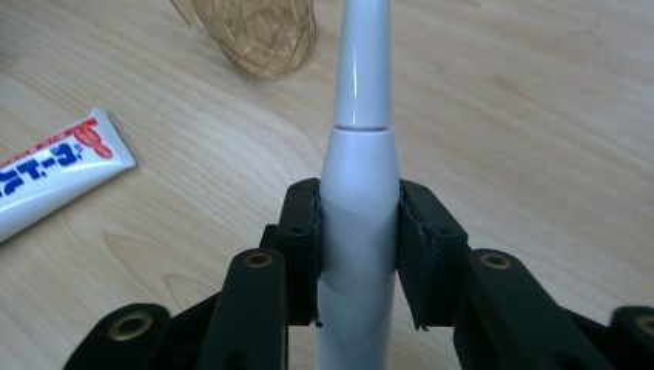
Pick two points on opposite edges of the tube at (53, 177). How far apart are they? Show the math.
Actual size ≈ 4.4 cm
Edges: (35, 146), (67, 201)
Size in the image = √((67 - 35)² + (201 - 146)²) = 64 px
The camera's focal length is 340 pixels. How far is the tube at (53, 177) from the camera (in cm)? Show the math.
Distance from the camera = focal length × actual size / size in the image = 340 × 4.4 / 64 = 23.4 cm
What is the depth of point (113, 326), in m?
0.056
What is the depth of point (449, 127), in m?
0.219
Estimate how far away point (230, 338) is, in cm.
5.0
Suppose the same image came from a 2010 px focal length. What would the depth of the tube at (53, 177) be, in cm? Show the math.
Distance from the camera = focal length × actual size / size in the image = 2010 × 4.4 / 64 = 138.2 cm
